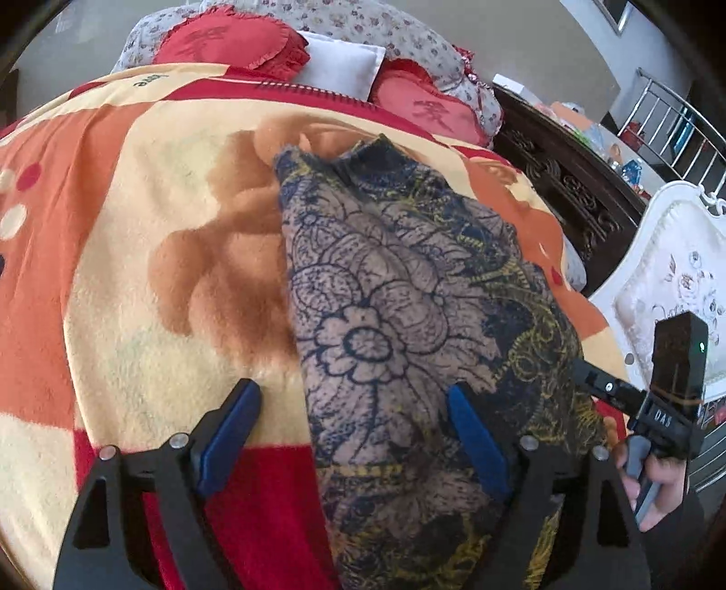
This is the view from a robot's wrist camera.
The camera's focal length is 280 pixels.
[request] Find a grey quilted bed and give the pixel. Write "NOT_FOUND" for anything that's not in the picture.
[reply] NOT_FOUND
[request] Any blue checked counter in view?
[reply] Nope
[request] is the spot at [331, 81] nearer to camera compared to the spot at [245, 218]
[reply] Nope
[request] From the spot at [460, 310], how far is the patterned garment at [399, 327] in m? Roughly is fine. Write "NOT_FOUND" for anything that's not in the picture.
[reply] Roughly 0.04 metres
